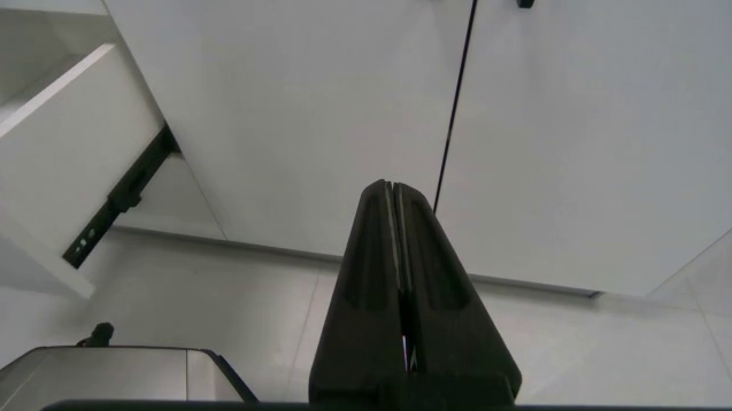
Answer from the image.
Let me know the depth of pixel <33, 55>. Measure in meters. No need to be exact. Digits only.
0.47
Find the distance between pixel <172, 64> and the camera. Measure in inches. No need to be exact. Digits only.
17
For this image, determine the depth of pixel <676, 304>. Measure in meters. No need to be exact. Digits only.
0.75
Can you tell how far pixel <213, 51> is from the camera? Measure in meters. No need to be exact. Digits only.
0.42
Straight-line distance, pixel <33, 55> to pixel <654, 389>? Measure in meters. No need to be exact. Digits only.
1.09
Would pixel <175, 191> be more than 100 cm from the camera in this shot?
Nope
